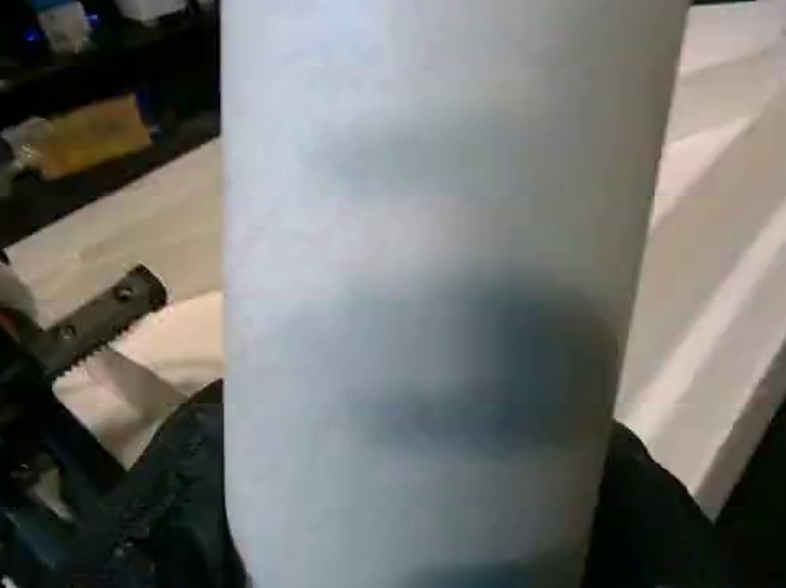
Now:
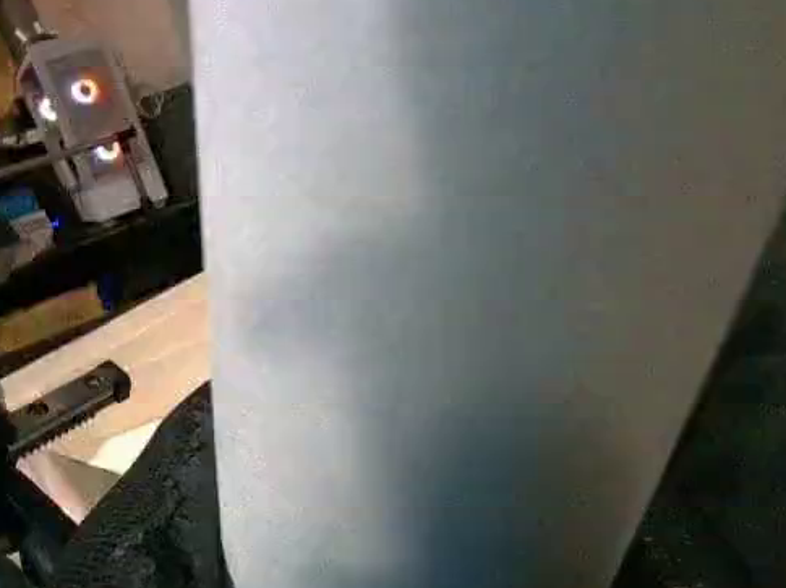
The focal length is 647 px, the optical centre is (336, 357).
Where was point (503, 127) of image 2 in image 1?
out of view
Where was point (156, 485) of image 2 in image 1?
on the gripper
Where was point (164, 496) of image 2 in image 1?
on the gripper
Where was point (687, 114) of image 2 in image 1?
out of view
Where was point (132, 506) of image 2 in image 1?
on the gripper
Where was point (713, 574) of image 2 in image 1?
on the gripper
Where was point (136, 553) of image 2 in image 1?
on the gripper
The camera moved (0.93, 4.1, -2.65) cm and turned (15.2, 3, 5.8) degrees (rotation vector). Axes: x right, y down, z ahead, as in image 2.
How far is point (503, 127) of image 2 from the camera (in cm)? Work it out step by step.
Match in image 1: out of view, so can't triangulate
Depth by eye ≈ 4.4 cm
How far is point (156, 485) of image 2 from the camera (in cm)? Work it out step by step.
Match in image 1: it moves with the camera, so can't triangulate
Depth by eye ≈ 7.4 cm
